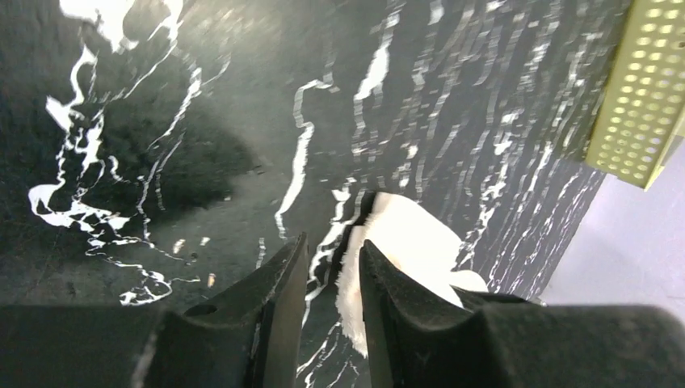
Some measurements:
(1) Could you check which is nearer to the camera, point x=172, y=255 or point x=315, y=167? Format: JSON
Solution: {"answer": "point x=172, y=255"}
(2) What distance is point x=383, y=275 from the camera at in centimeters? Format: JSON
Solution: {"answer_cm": 10.9}
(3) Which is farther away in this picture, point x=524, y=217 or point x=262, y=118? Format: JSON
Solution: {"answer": "point x=524, y=217"}
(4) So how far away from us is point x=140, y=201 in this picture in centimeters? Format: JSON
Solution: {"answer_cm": 13.4}
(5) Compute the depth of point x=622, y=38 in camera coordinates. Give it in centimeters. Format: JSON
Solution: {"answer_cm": 40.1}
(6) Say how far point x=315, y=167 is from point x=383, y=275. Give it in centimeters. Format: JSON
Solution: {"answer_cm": 8.9}
